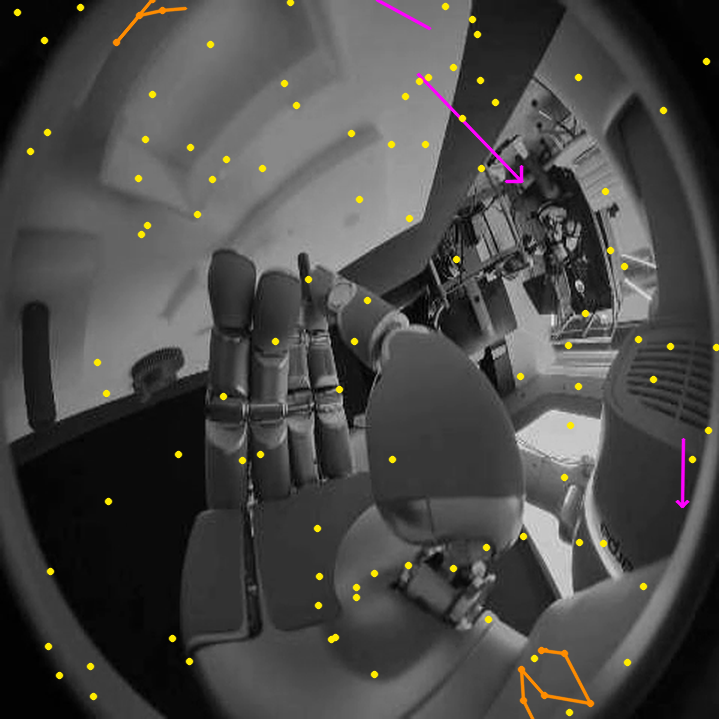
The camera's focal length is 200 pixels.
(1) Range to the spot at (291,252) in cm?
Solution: It's 15.3cm away.
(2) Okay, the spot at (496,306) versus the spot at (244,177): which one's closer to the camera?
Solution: The spot at (244,177), by the look of it.
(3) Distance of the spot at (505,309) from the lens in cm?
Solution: Maybe 110.2cm.
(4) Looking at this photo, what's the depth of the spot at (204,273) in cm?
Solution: About 10.8cm from the camera.
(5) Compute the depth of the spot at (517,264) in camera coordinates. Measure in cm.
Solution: Somewhere near 106.5cm.
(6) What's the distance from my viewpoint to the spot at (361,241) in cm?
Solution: 20.5cm or so.
